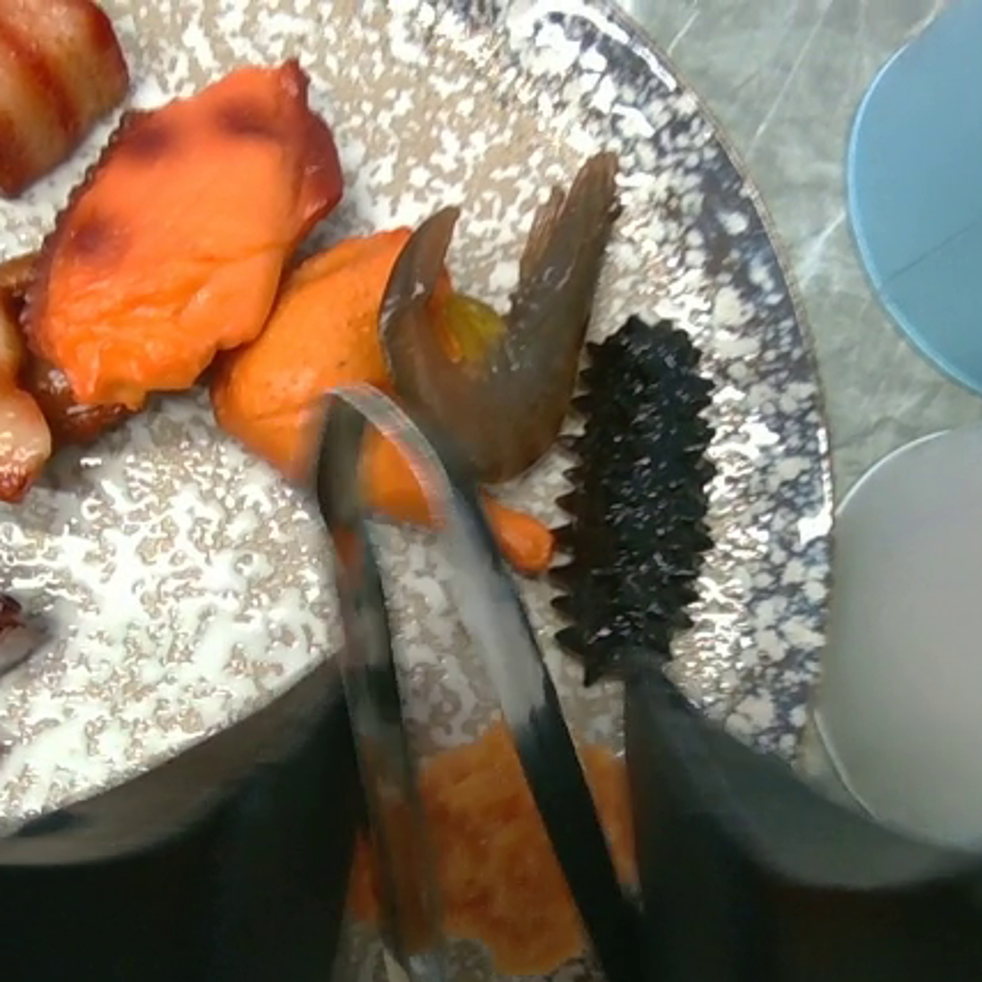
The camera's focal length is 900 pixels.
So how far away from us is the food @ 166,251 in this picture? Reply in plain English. Along the camera's viewing axis, the food @ 166,251 is 0.145m out.
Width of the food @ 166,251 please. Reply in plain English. The width of the food @ 166,251 is 0.035m.
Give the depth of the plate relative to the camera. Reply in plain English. From where the picture was taken, the plate is about 0.167m away.
